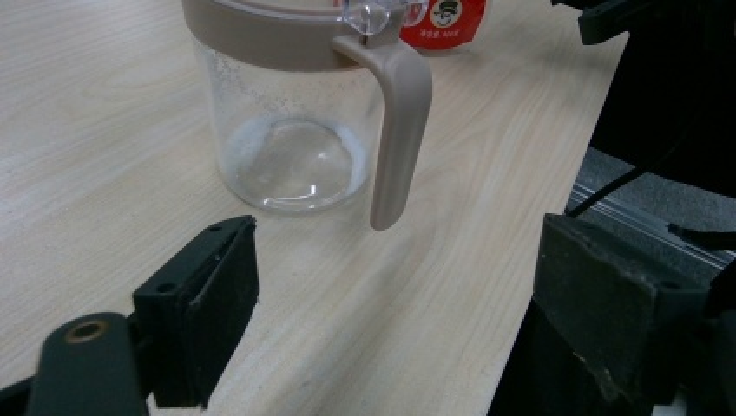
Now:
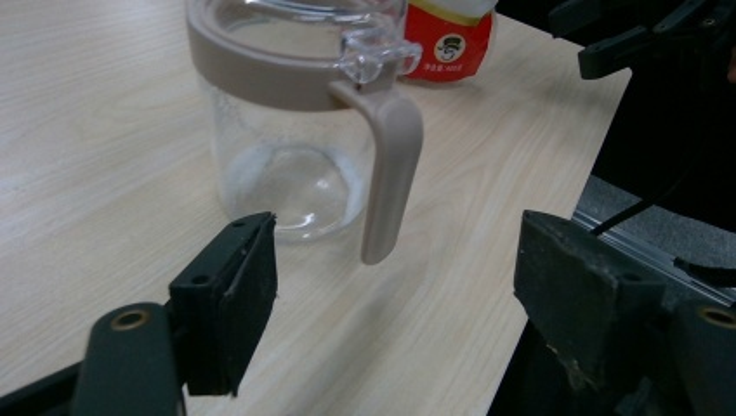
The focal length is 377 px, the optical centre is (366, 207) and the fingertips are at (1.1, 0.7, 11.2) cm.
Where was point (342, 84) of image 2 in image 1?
[347, 38]
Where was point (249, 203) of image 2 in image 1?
[251, 177]
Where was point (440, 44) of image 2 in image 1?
[436, 8]
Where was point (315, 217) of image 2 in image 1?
[318, 188]
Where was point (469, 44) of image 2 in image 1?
[466, 7]
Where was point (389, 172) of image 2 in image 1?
[400, 128]
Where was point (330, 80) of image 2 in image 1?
[334, 35]
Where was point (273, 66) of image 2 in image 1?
[273, 21]
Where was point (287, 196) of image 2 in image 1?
[289, 168]
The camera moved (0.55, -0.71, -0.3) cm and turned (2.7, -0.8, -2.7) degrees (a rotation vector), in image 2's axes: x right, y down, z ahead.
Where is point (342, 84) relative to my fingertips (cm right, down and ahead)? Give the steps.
In image 1: (347, 38)
Lens distortion: small
Corrected for the turn = (347, 38) rotated by (-2.7, 0.8, 2.7) degrees = (360, 58)
Shift in y = 58 − 84 = -26 px
Pixels from centre = 58 − 207 = -149 px
Depth = (focal length × move down − pixels from centre × move ahead) ÷ shift = (377 × (-0.71) − (-149) × (-0.3)) ÷ (-26) = (-267.67 − 44.7) ÷ (-26) = -312.37 ÷ (-26) = 12.0 cm
Right of the camera = (x − centre x) × depth ÷ focal length = (342 − 366) × 12.0 ÷ 377 = -0.8 cm
Down from the camera = (y − centre y) × depth ÷ focal length = (84 − 207) × 12.0 ÷ 377 = -3.9 cm
Offset = (right, down, depth) − fingertips = (-0.8, -3.9, 12.0) − (1.1, 0.7, 11.2) = (-1.9, -4.6, 0.8) cm
If I closed now, would that point be between the fingertips? no
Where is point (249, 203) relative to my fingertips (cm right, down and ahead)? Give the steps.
In image 1: (251, 177)
Lens distortion: small, but the shift is too small to rely on once the turn is undone
Depth ≈ 17.9 cm
Right of the camera = (x − centre x) × depth ÷ focal length = (249 − 366) × 17.9 ÷ 377 = -5.6 cm
Down from the camera = (y − centre y) × depth ÷ focal length = (203 − 207) × 17.9 ÷ 377 = -0.2 cm
Offset = (right, down, depth) − fingertips = (-5.6, -0.2, 17.9) − (1.1, 0.7, 11.2) = (-6.7, -0.9, 6.7) cm
If I closed now, would that point be between the fingertips? no
